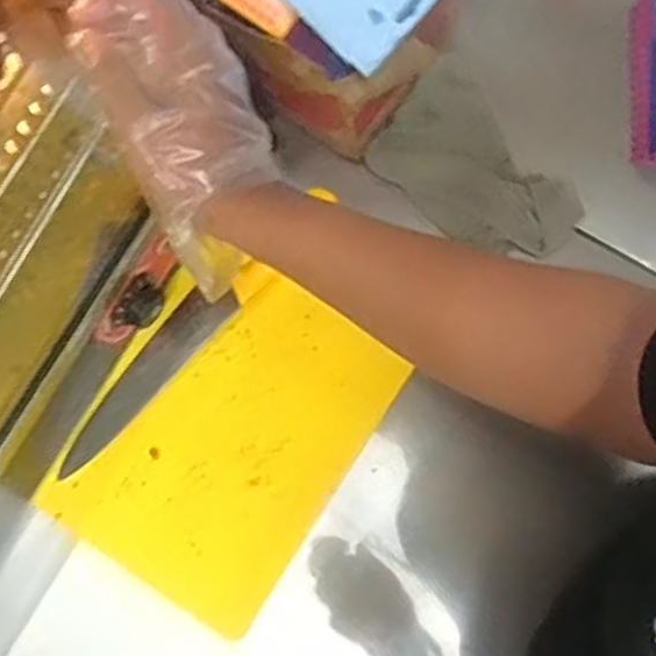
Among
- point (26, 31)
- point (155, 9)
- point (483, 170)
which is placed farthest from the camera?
point (483, 170)

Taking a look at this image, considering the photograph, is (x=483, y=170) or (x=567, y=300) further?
(x=483, y=170)

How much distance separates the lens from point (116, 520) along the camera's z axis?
80.6 cm

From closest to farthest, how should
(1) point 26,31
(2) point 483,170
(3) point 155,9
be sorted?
(3) point 155,9, (1) point 26,31, (2) point 483,170

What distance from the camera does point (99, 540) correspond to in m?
0.806

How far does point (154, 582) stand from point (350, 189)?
0.419 metres

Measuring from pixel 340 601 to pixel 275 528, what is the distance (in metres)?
0.235

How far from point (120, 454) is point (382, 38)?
465 mm

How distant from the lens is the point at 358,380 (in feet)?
2.585

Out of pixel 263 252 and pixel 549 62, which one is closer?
pixel 263 252

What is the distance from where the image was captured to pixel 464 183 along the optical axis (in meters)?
0.783

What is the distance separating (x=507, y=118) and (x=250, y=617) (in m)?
0.550

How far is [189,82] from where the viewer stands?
44.0cm

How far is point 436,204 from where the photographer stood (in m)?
0.800

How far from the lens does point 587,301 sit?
1.481 feet

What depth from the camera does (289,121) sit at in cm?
81.6

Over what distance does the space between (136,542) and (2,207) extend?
0.326 meters

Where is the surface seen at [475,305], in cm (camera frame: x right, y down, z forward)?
(8.6, -1.3, 47.0)

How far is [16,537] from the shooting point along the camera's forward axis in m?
0.891

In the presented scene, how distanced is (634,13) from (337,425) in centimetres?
51.5

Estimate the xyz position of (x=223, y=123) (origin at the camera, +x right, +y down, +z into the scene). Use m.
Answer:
(-0.056, -0.112, 0.449)

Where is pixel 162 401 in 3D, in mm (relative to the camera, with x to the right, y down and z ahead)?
(-155, 69, 810)

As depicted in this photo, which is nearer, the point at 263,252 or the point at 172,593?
the point at 263,252
